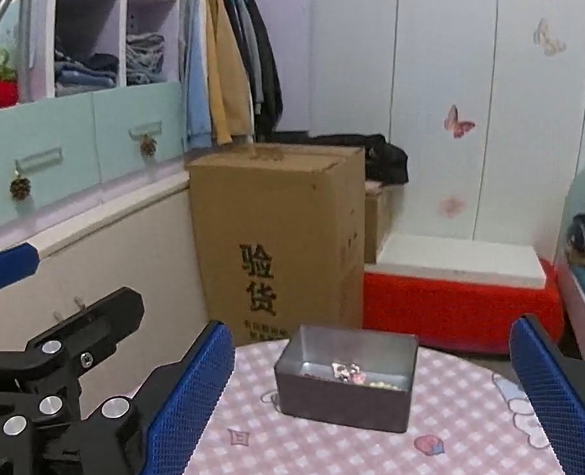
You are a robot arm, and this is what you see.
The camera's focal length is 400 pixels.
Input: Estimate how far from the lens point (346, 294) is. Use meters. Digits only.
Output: 1.20
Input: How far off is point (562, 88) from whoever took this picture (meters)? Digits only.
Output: 1.20
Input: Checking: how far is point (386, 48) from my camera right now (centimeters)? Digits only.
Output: 143
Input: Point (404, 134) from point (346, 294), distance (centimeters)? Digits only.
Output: 75
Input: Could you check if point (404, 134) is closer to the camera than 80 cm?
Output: No.
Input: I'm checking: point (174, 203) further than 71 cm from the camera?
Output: Yes.
